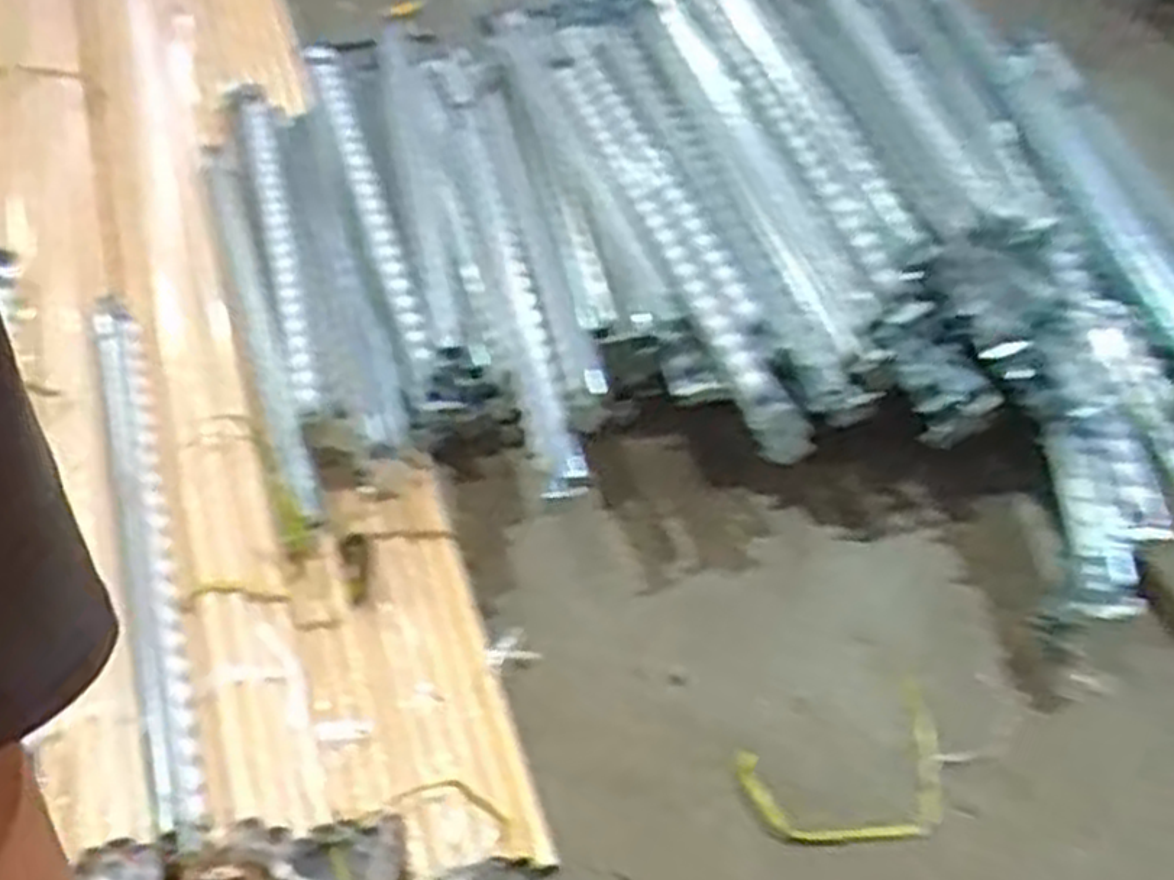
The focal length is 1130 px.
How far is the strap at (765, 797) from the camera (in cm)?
138.8
